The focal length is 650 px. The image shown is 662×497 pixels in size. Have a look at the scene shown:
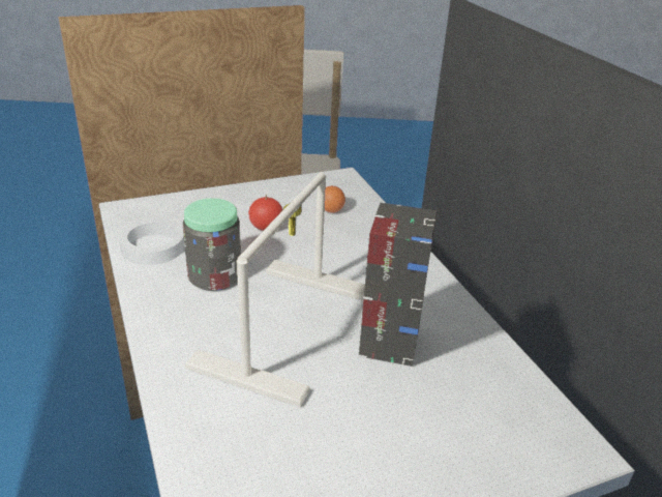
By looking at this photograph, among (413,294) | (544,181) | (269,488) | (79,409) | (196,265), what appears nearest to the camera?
(269,488)

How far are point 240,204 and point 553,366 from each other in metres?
0.625

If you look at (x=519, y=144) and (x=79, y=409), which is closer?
(x=519, y=144)

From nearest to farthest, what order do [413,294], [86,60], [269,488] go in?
[269,488] → [413,294] → [86,60]

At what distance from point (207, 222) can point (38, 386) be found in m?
1.415

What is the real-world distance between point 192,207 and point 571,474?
1.971ft

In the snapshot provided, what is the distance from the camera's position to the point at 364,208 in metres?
1.199

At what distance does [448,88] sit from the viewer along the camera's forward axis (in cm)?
129.4

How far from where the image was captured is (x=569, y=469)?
28.67 inches

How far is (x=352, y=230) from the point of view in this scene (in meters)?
1.133

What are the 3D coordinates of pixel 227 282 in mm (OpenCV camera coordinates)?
(-154, 50, 965)

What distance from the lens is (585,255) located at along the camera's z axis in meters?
1.011

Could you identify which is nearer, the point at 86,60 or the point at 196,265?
the point at 196,265

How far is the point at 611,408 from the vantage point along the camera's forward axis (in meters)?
1.016

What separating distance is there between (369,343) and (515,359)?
201mm

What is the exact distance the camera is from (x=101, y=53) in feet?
4.453

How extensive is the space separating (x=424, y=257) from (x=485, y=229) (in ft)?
1.749

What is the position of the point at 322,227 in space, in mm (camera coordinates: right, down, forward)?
(-13, -31, 940)

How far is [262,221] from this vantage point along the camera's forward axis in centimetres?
108.6

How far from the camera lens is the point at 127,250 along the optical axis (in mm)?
1013

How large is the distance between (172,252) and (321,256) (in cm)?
24.3

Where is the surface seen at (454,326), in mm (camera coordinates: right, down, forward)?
(176, 111, 927)

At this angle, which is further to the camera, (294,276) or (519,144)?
(519,144)
